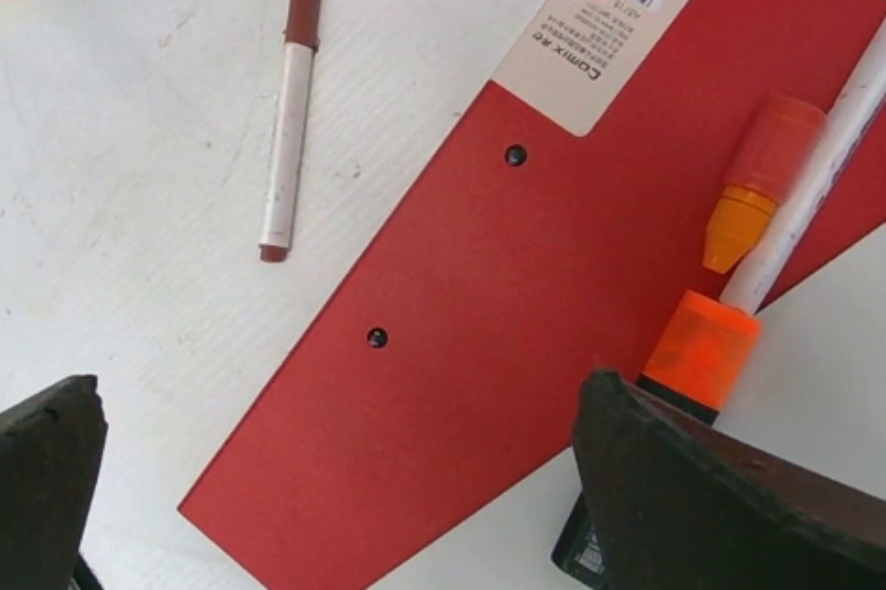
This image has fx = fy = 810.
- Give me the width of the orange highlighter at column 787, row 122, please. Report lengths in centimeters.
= 1.9
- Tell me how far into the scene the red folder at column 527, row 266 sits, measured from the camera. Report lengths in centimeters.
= 29.6
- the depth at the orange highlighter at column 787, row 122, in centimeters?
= 25.5
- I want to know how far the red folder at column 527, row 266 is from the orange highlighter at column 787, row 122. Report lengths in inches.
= 3.8
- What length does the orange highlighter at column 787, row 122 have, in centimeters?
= 5.9
